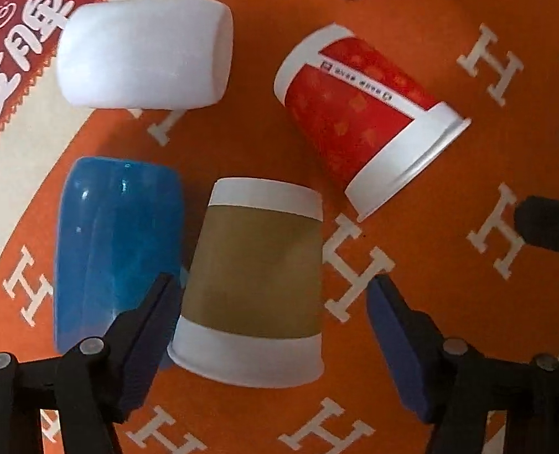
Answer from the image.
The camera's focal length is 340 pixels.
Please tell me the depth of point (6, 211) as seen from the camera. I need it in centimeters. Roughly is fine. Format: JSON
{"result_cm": 20}
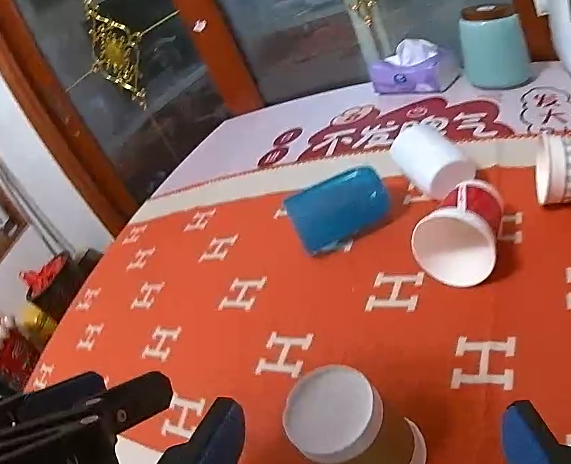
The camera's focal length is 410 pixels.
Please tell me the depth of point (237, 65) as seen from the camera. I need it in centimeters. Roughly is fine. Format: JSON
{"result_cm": 93}
